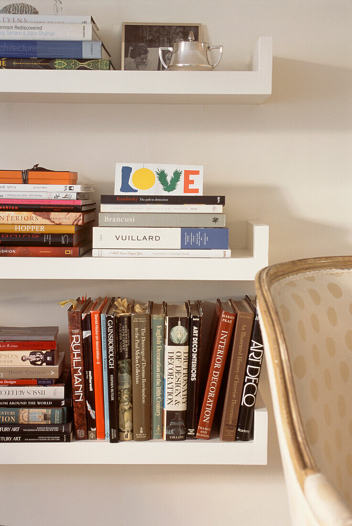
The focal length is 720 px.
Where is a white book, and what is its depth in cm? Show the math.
Location: (159, 253)
Edge pixels: (92, 252), (230, 253)
Size in pixels = √((230 − 92)² + (253 − 252)²) = 138 px
True size ≈ 28.8 cm
Depth = focal length × true size ÷ size in pixels = 720 × 28.8 ÷ 138 = 150.3 cm
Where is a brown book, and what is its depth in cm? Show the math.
Location: (78, 368)
Edge pixels: (78, 298), (81, 440)
Size in pixels = √((81 − 78)² + (440 − 298)²) = 142 px
True size ≈ 30.2 cm
Depth = focal length × true size ÷ size in pixels = 720 × 30.2 ÷ 142 = 153.1 cm
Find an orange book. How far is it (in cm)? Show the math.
Location: (98, 365)
Edge pixels: (96, 300), (101, 438)
Size in pixels = √((101 − 96)² + (438 − 300)²) = 138 px
True size ≈ 29.5 cm
Depth = focal length × true size ÷ size in pixels = 720 × 29.5 ÷ 138 = 153.9 cm
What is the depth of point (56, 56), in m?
1.50
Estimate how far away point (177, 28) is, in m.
1.64
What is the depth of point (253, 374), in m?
1.52
